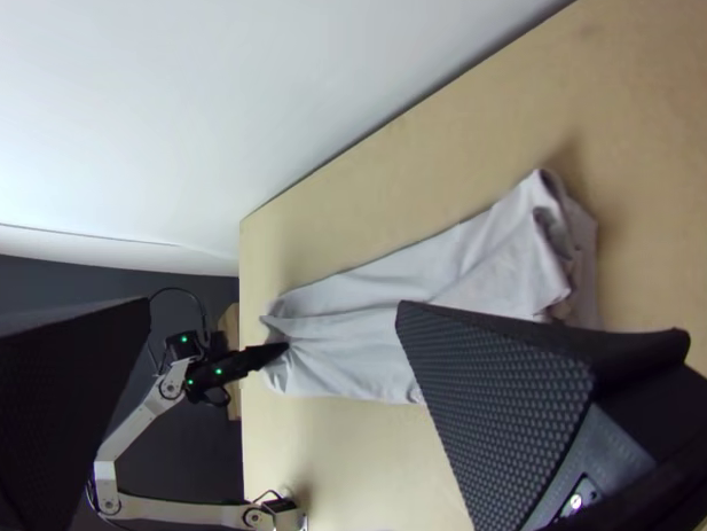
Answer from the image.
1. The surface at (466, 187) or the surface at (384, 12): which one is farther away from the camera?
surface at (466, 187)
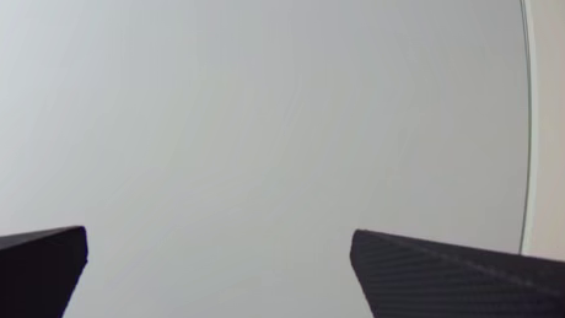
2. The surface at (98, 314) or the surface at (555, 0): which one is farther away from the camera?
surface at (555, 0)
